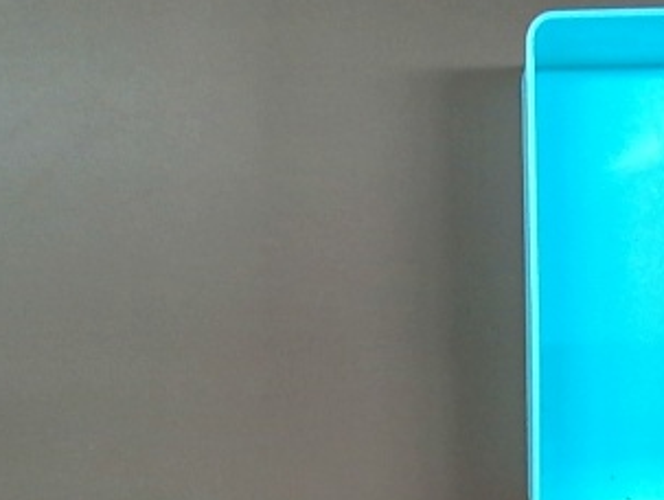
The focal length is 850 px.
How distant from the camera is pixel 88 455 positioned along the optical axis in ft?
1.954

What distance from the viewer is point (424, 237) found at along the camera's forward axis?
56.9 centimetres

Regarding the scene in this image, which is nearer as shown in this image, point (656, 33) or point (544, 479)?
point (656, 33)

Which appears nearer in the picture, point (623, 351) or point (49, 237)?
point (623, 351)

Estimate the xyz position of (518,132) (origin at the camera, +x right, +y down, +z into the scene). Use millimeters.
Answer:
(123, -77, 561)

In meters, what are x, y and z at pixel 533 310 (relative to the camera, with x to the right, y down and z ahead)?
(0.116, 0.035, 0.480)

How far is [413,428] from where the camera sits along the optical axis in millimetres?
572

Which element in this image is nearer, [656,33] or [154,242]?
[656,33]

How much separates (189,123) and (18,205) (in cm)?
12.7

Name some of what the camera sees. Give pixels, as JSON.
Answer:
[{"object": "blue bin", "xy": [551, 257]}]

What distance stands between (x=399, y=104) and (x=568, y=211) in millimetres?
132

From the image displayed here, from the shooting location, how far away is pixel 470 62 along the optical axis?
56.4cm

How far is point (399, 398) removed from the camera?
57.2 centimetres

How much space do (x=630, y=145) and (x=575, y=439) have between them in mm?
202

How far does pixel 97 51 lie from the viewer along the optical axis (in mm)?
589

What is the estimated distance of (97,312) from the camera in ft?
1.945

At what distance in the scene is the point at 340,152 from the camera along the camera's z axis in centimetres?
57.4

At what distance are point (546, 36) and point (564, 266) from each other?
0.504 feet
